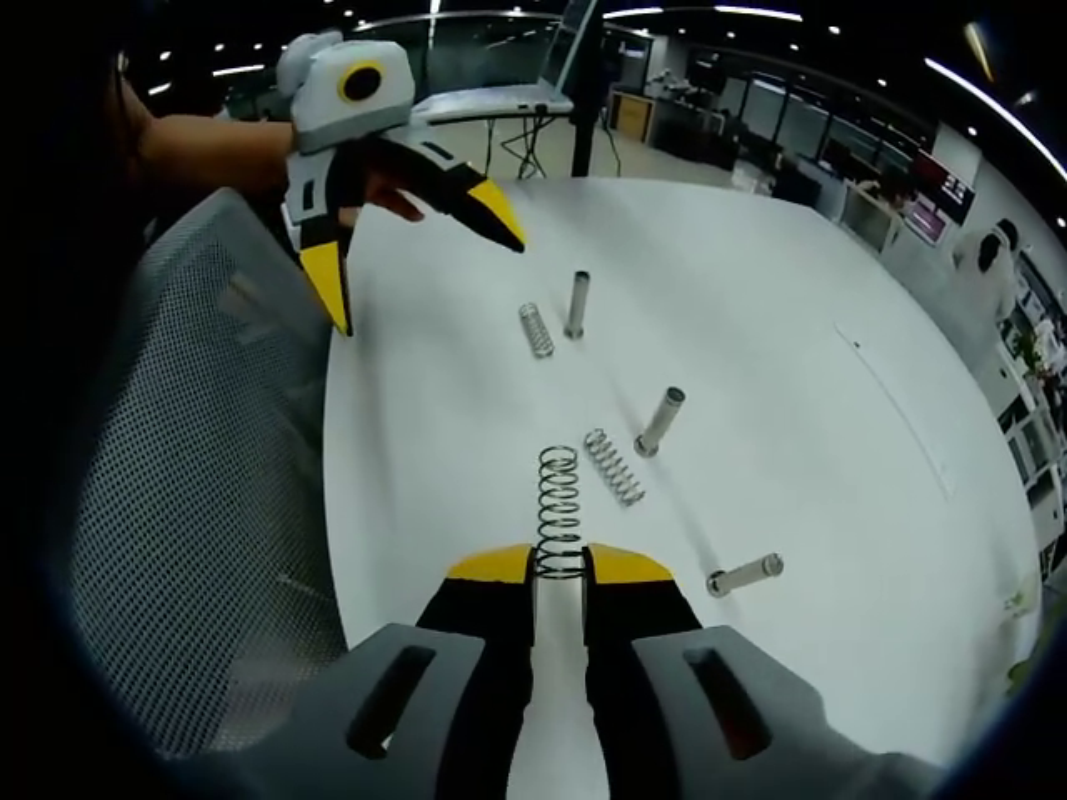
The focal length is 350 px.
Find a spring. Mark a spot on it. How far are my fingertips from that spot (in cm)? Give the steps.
Where the fingertips would meet: at (557, 555), depth ≈ 12.5 cm
Spring: at (606, 457), depth ≈ 21.8 cm
Ahead = object depth − fingertip depth = 21.8 − 12.5 = 9.3 cm
Right of the fingertips ≈ 3.3 cm
Down from the fingertips ≈ -2.2 cm
Distance = √(ahead² + right² + down²) = √(9.3² + 3.3² + (-2.2)²) = 10.1 cm
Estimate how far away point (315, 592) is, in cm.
17.2
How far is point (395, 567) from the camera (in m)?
0.168
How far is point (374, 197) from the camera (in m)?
0.212
